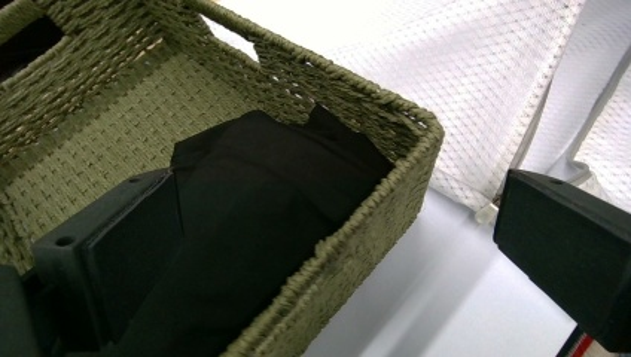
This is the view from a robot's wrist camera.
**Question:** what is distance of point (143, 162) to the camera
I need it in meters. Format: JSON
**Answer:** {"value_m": 0.326}

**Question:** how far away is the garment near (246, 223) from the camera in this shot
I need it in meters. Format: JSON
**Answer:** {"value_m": 0.190}

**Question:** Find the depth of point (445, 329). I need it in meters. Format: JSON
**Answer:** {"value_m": 0.215}

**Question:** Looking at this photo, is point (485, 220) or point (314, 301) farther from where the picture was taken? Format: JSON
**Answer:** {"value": "point (485, 220)"}

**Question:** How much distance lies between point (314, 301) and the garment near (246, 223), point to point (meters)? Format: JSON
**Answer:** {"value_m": 0.059}

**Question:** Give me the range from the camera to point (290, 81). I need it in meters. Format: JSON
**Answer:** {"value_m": 0.238}

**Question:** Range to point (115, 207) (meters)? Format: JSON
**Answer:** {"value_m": 0.068}

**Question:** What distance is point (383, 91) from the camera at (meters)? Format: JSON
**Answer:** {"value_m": 0.169}

